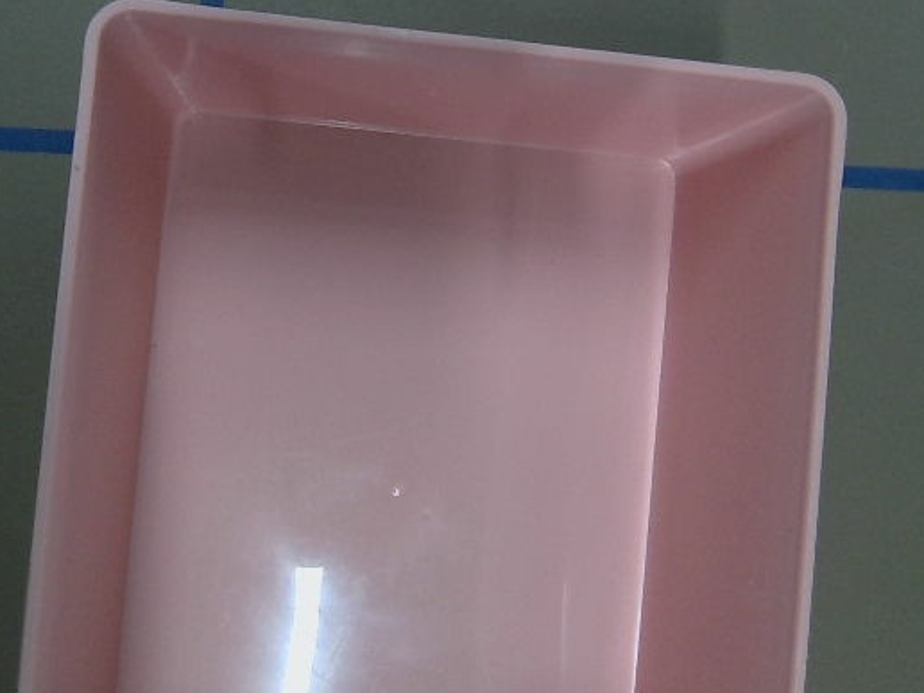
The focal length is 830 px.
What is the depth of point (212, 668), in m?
0.35
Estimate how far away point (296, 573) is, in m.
0.35
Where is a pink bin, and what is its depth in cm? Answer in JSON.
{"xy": [102, 393], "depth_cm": 29.7}
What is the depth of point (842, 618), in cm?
37.0
